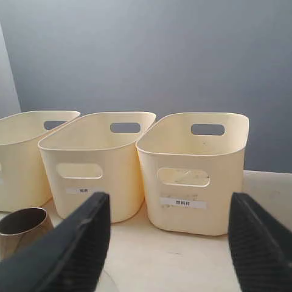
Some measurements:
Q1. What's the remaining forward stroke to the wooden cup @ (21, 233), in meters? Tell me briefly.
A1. I'd say 0.217 meters.

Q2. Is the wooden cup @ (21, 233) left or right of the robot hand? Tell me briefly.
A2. Left, as far as I can tell.

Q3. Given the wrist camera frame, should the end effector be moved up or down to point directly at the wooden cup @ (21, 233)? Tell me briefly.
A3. Move the hand down.

